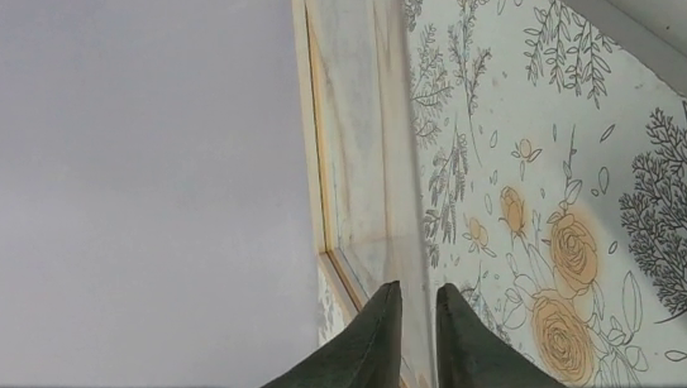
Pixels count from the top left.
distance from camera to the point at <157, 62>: 48.0 cm
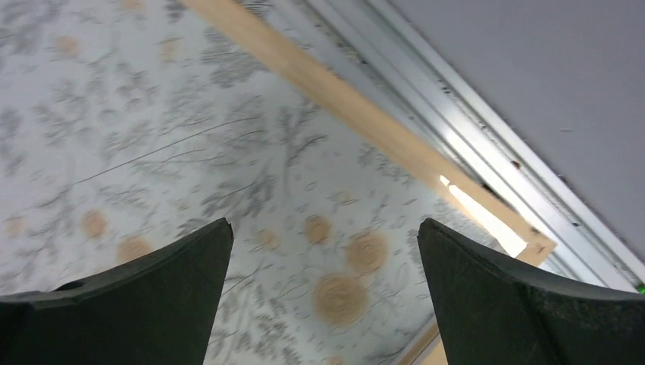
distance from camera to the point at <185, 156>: 23.8 cm
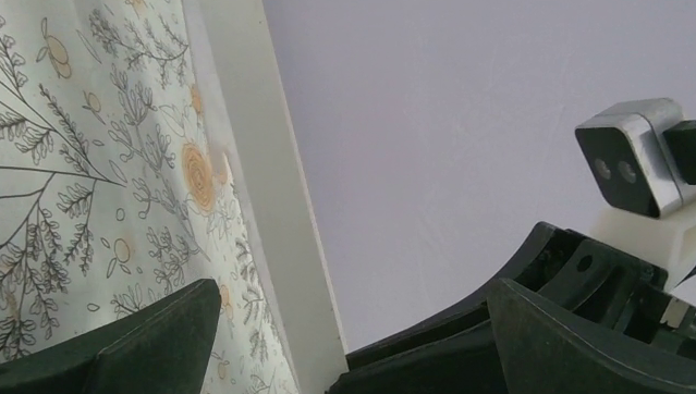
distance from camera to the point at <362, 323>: 59.8 cm
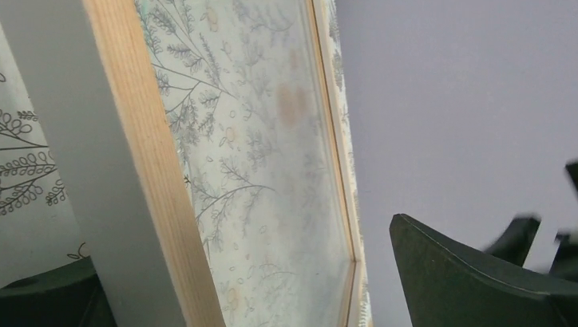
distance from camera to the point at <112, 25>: 7.0 cm
